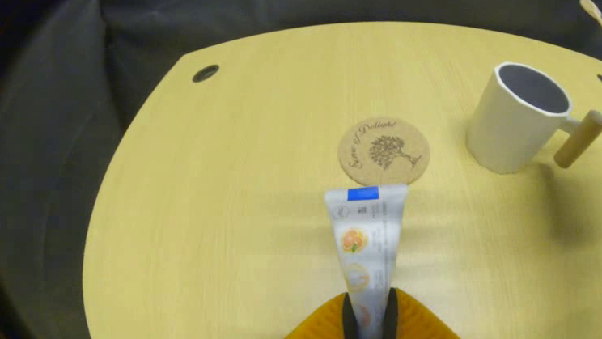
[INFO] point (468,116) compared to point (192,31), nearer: point (468,116)
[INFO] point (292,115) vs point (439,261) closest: point (439,261)
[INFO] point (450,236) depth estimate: 239 millimeters
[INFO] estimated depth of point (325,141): 356 millimeters
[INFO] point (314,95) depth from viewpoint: 423 millimeters
